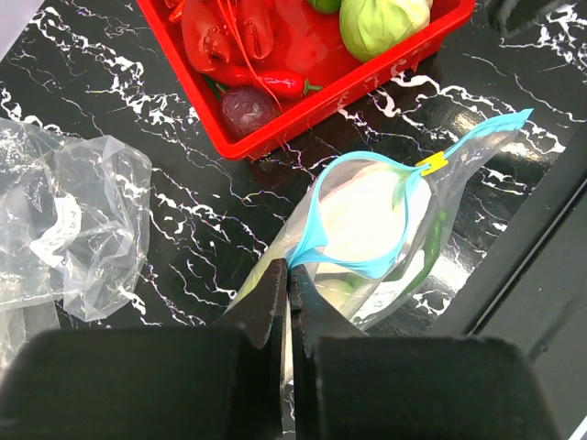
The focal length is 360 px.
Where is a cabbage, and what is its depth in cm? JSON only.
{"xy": [373, 25], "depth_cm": 35.0}
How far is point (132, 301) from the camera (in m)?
0.450
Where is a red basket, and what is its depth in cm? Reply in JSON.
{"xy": [313, 50], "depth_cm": 44.0}
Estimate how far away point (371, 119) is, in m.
0.421
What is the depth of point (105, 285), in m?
0.417
